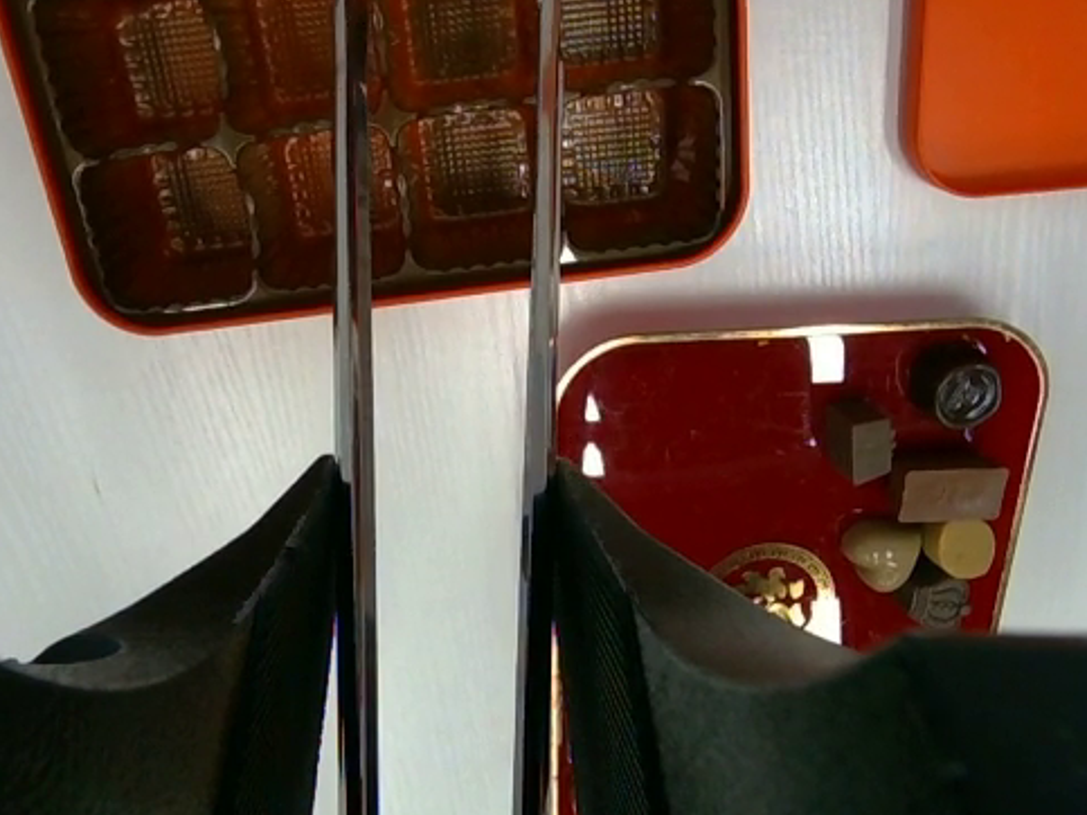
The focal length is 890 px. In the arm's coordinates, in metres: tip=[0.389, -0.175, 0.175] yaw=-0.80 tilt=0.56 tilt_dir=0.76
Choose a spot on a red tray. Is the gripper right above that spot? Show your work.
Red tray: pixel (694, 428)
Spot straight below the gripper: (444, 280)
Error right in the picture ~ 0.088 m
Error up in the picture ~ -0.052 m
Picture right, in the arm's axes = (cos(yaw), sin(yaw)) = (cos(-0.80), sin(-0.80)) = (0.697, -0.717)
Picture up, in the arm's axes = (-sin(yaw), cos(yaw)) = (0.717, 0.697)
Move = error right * picture right + error up * picture up = 0.088 * (0.697, -0.717) + (-0.052) * (0.717, 0.697) = (0.024, -0.099) m
New position = tip + move = (0.389, -0.175) + (0.024, -0.099) = (0.413, -0.274) m
Distance to move = sqrt(0.024**2 + (-0.099)**2) = 0.102 m
Lined up (within 0.02 m)? 0.102 >= 0.02, so no
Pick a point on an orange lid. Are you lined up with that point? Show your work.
Orange lid: pixel (1043, 84)
Spot straight below the gripper: (444, 280)
Error right in the picture ~ 0.186 m
Error up in the picture ~ 0.066 m
Picture right, in the arm's axes = (cos(yaw), sin(yaw)) = (cos(-0.80), sin(-0.80)) = (0.697, -0.717)
Picture up, in the arm's axes = (-sin(yaw), cos(yaw)) = (0.717, 0.697)
Move = error right * picture right + error up * picture up = 0.186 * (0.697, -0.717) + 0.066 * (0.717, 0.697) = (0.177, -0.087) m
New position = tip + move = (0.389, -0.175) + (0.177, -0.087) = (0.566, -0.262) m
Distance to move = sqrt(0.177**2 + (-0.087)**2) = 0.197 m
Lined up (within 0.02 m)? 0.197 >= 0.02, so no
